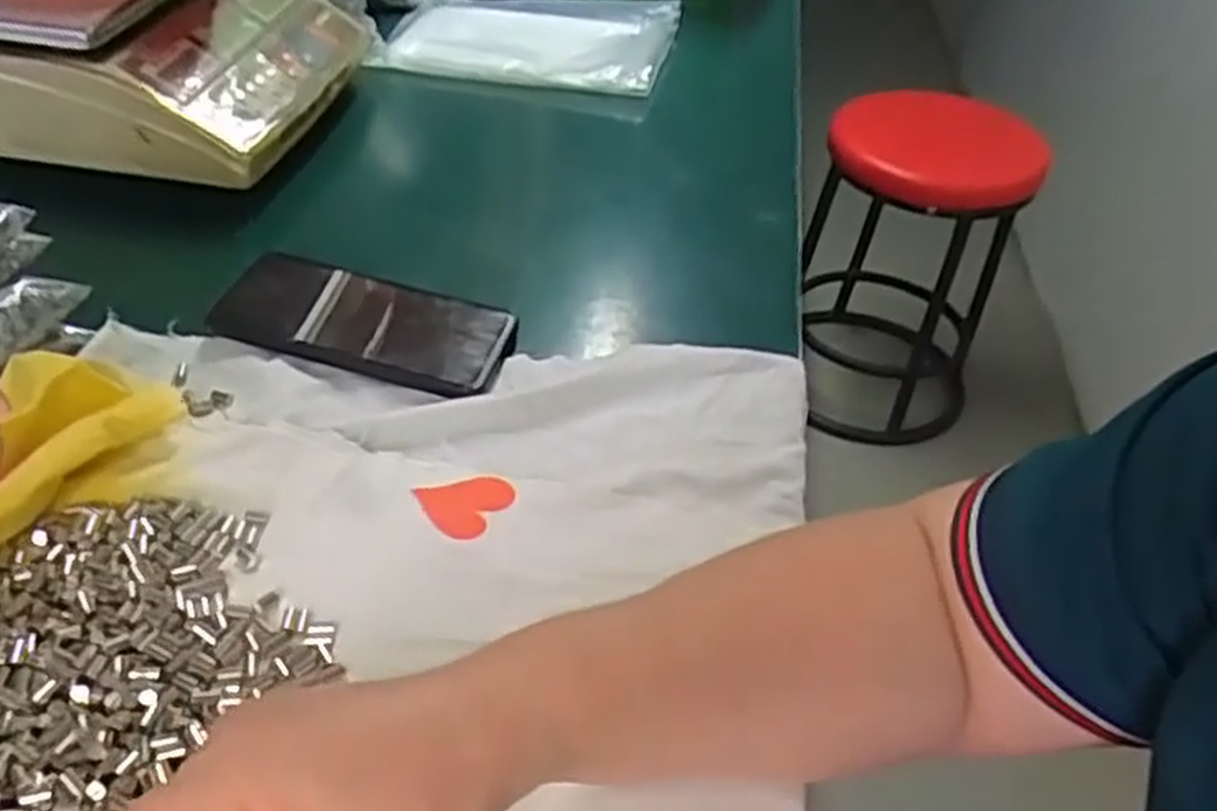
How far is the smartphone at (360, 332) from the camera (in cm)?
54.0
